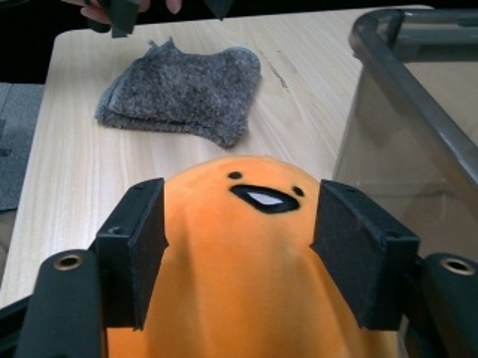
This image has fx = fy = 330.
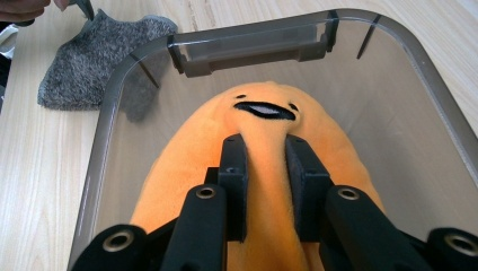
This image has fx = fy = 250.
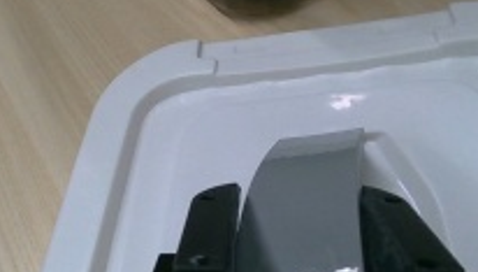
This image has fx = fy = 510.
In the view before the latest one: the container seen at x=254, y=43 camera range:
0.145 m.
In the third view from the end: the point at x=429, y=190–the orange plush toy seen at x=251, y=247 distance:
0.078 m.
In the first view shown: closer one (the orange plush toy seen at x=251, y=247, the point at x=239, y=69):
The orange plush toy seen at x=251, y=247.
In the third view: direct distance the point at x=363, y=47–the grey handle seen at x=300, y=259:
0.122 m.
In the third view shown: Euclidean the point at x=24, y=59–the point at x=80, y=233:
0.122 m.
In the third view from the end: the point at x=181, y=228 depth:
0.134 m.
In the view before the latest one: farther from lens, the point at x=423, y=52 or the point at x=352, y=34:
The point at x=352, y=34.
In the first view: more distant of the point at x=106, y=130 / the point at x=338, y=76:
The point at x=338, y=76.
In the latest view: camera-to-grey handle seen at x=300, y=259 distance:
0.080 m.
